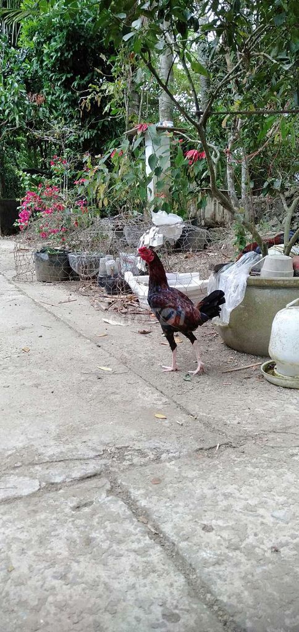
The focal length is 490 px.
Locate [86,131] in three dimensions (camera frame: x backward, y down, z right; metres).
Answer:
(-10.12, -3.80, -1.29)

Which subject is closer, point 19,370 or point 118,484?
point 118,484

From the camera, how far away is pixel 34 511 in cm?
184

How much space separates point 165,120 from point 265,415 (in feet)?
15.3

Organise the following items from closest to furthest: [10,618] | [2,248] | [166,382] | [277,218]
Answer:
[10,618]
[166,382]
[277,218]
[2,248]

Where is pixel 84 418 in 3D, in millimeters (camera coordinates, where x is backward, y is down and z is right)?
(-2646, 555, -352)

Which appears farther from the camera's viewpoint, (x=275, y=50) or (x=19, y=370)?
(x=19, y=370)

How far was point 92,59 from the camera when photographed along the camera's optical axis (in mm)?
9930

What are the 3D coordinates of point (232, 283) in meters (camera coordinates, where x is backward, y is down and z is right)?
(-3.50, -0.23, 0.59)

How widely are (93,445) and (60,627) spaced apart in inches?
40.5

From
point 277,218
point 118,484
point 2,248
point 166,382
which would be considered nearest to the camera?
point 118,484

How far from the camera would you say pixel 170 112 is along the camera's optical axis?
6.30 metres

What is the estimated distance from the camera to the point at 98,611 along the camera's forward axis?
1.39m

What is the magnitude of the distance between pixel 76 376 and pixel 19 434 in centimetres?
87

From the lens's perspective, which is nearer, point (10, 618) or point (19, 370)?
point (10, 618)

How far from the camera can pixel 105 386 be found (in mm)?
3117

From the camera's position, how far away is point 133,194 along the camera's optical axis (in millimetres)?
4832

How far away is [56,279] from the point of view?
673 centimetres

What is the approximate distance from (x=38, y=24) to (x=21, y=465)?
32.1ft

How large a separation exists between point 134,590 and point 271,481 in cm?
82

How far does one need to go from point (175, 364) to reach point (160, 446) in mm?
1216

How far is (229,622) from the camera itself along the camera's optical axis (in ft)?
4.45

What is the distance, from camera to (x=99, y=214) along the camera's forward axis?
6.72m
